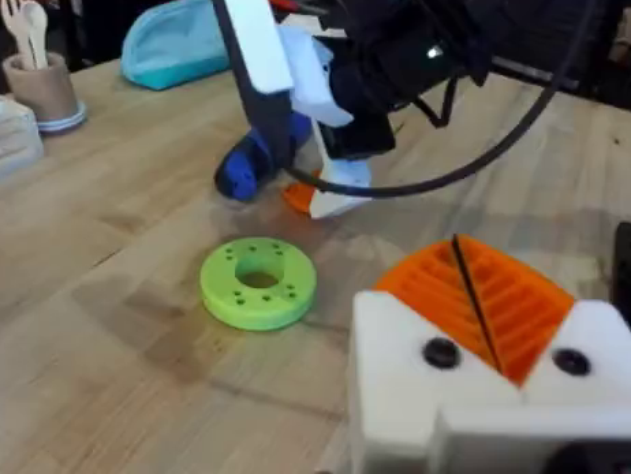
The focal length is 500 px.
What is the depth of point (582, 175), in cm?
62.4
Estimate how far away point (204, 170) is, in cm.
52.6
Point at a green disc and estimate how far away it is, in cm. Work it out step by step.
Pixel: (258, 277)
Opposite edges: (200, 284), (316, 284)
Size in pixels = 316 - 200 = 116 px
True size ≈ 8.7 cm
Distance = focal length × true size / size in pixels = 500 × 8.7 / 116 = 37.5 cm
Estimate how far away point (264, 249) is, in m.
0.406
